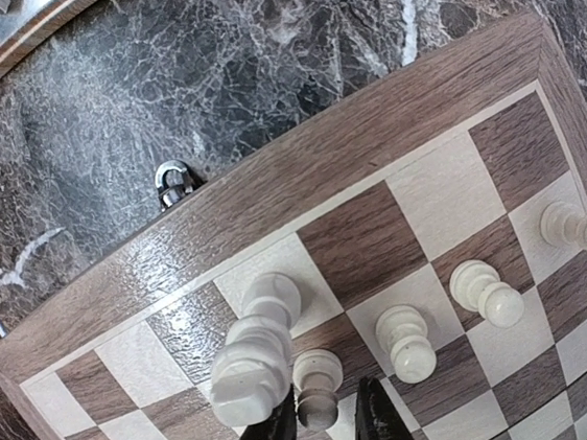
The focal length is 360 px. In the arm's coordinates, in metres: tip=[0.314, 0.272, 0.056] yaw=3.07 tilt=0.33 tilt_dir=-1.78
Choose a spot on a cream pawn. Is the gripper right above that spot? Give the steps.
Cream pawn: pixel (314, 378)
Going straight down, the gripper lands at: (326, 394)
Gap right in the picture ≈ -0.003 m
Gap up in the picture ≈ 0.001 m
Picture right, in the arm's axes = (cos(yaw), sin(yaw)) = (cos(3.07), sin(3.07)) = (-0.997, 0.072)
Picture up, in the arm's axes = (-sin(yaw), cos(yaw)) = (-0.072, -0.997)
Move = gap right · picture right + gap up · picture up = -0.003 · (-0.997, 0.072) + 0.001 · (-0.072, -0.997) = (0.003, -0.001) m
Target = tip + move = (0.314, 0.272) + (0.003, -0.001) = (0.317, 0.271) m
Length of the move = √(0.003² + (-0.001)²) = 0.003 m
Lined up (within 0.02 m)? 0.003 < 0.02, so yes
